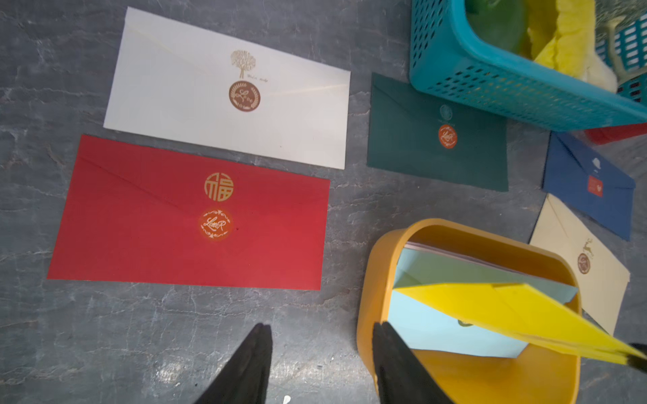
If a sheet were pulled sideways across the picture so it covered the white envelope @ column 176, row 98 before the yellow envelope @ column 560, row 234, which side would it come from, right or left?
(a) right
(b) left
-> b
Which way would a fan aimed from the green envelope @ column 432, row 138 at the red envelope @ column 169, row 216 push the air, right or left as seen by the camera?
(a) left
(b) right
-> a
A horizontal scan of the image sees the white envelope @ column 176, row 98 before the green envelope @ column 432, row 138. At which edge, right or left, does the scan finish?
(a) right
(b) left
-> a
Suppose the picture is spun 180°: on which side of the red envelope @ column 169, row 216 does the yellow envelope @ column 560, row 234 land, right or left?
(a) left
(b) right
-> a
